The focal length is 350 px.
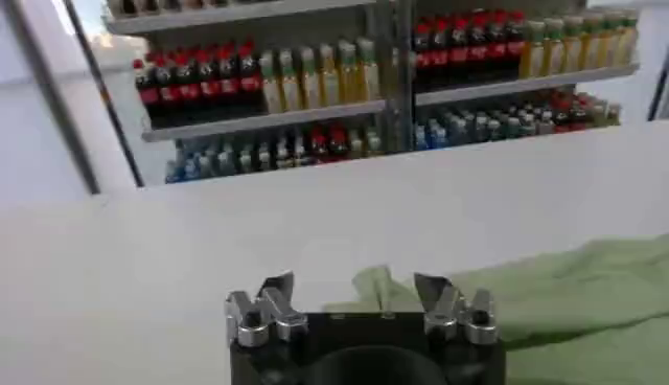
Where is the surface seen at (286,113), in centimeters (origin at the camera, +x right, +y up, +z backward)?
(-17.6, 30.2, -124.8)

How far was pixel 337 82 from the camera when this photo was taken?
1.238 meters

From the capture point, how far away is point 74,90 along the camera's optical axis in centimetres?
171.0

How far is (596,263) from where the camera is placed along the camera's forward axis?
0.329 metres

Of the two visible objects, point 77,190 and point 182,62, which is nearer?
point 182,62

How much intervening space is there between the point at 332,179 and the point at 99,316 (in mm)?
347

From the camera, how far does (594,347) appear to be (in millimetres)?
256

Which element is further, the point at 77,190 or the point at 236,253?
the point at 77,190

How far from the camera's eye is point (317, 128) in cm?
143.2

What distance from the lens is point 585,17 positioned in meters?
1.259

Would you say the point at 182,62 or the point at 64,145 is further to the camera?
the point at 64,145

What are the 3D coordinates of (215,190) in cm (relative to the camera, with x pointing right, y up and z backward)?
(-19.6, 1.0, -56.5)

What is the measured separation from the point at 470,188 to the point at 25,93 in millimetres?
2155

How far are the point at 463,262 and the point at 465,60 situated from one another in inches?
44.17

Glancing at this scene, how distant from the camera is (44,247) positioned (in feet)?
1.519

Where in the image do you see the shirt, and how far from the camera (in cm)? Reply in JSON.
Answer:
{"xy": [545, 298], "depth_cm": 29.7}

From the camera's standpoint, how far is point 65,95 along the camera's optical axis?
171.8 centimetres

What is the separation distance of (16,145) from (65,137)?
11.09 inches
